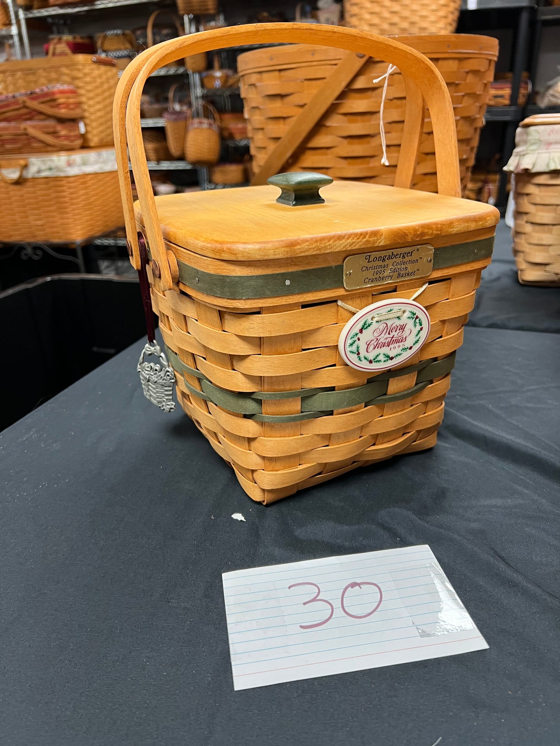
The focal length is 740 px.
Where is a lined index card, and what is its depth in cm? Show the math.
Position in the image: (343, 616)
Edge pixels: (229, 627), (462, 605)
Size in the image = √((462 − 229)² + (627 − 605)²) = 234 px
Real size ≈ 13.2 cm
Distance from the camera = focal length × real size ÷ size in the image = 740 × 13.2 ÷ 234 = 41.7 cm
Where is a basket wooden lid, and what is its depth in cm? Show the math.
Position in the image: (311, 224)
Edge pixels: (140, 222), (496, 215)
Size in the image = √((496 − 140)² + (222 − 215)²) = 356 px
Real size ≈ 21.4 cm
Distance from the camera = focal length × real size ÷ size in the image = 740 × 21.4 ÷ 356 = 44.5 cm
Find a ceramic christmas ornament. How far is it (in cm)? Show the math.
Position in the image: (384, 334)
Edge pixels: (341, 355), (427, 313)
Size in the image = √((427 − 341)² + (355 − 313)²) = 96 px
Real size ≈ 5.8 cm
Distance from the camera = focal length × real size ÷ size in the image = 740 × 5.8 ÷ 96 = 44.7 cm
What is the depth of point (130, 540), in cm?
47.4
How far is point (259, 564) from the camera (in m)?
0.450
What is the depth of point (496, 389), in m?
0.644
